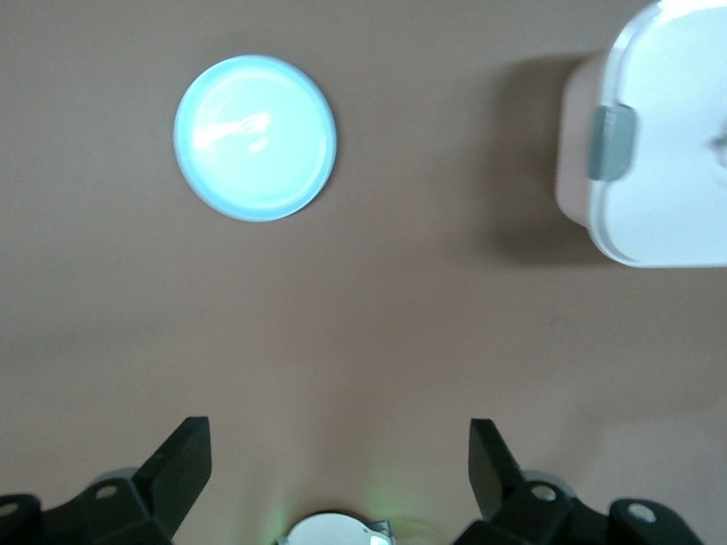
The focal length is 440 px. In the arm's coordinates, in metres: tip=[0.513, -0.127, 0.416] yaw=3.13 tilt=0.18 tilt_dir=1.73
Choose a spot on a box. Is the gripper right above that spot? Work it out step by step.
Box: pixel (648, 149)
Spot straight below the gripper: (348, 241)
Gap right in the picture ≈ 0.278 m
Gap up in the picture ≈ 0.106 m
Picture right, in the arm's axes = (cos(yaw), sin(yaw)) = (cos(3.13), sin(3.13)) = (-1.000, 0.012)
Picture up, in the arm's axes = (-sin(yaw), cos(yaw)) = (-0.012, -1.000)
Move = gap right × picture right + gap up × picture up = 0.278 × (-1.000, 0.012) + 0.106 × (-0.012, -1.000) = (-0.279, -0.103) m
Goal = tip + move = (0.513, -0.127) + (-0.279, -0.103) = (0.234, -0.230) m
Length of the move = √((-0.279)² + (-0.103)²) = 0.297 m
Lined up (within 0.02 m)? 0.297 ≥ 0.02, so no
